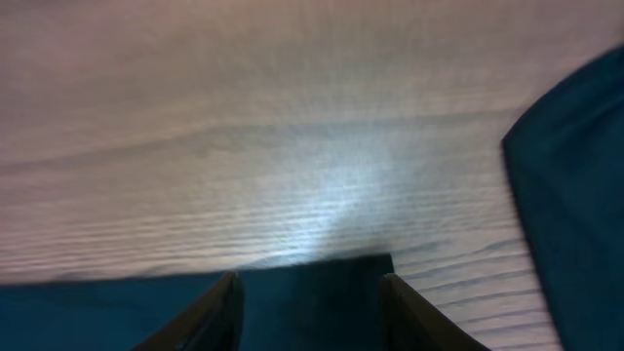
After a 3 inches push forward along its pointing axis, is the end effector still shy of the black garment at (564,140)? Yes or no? Yes.
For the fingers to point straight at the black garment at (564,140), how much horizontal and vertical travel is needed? Right: 6.4 inches, up: 0.3 inches.
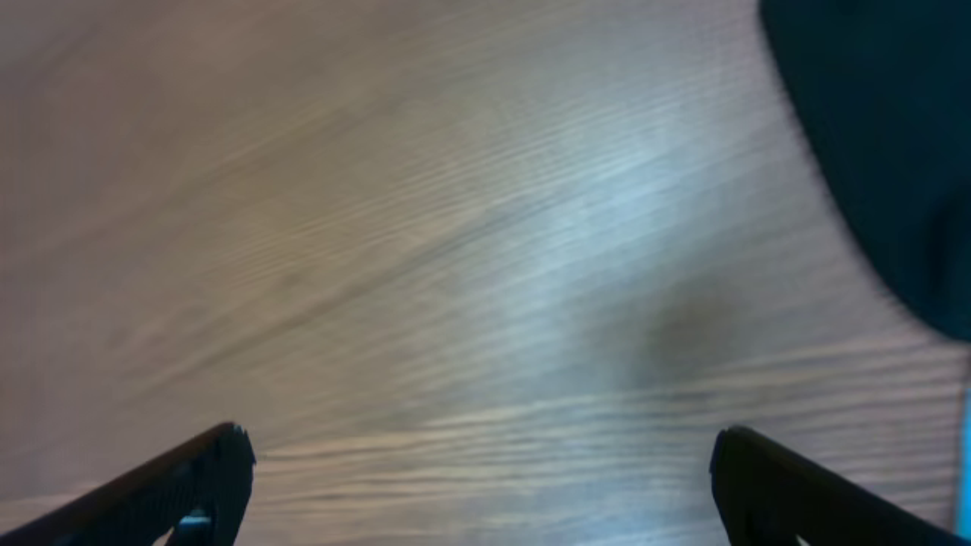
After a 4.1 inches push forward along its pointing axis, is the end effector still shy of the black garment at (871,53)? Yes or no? Yes.
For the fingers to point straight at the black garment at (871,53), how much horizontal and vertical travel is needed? Right: 7.2 inches, up: 2.7 inches.
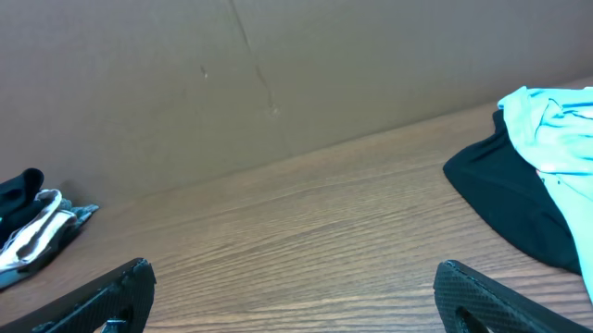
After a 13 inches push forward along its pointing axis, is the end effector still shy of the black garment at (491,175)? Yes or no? No.
